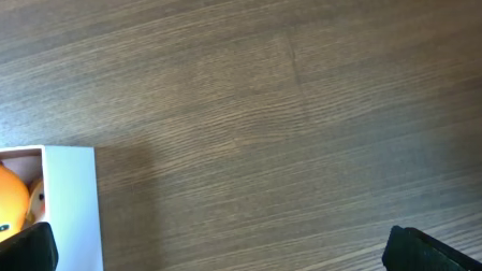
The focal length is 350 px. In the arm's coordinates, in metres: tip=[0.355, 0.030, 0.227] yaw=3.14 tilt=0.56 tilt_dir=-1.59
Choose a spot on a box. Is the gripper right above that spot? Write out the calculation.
Box: pixel (63, 163)
Spot straight below the gripper: (228, 184)
Gap right in the picture ≈ -0.129 m
Gap up in the picture ≈ 0.019 m
Picture right, in the arm's axes = (cos(yaw), sin(yaw)) = (cos(3.14), sin(3.14)) = (-1.000, 0.002)
Picture up, in the arm's axes = (-sin(yaw), cos(yaw)) = (-0.002, -1.000)
Move = gap right × picture right + gap up × picture up = -0.129 × (-1.000, 0.002) + 0.019 × (-0.002, -1.000) = (0.129, -0.019) m
Goal = tip + move = (0.355, 0.030) + (0.129, -0.019) = (0.484, 0.011) m
Length of the move = √(0.129² + (-0.019)²) = 0.130 m
Lined up (within 0.02 m)? 0.130 ≥ 0.02, so no
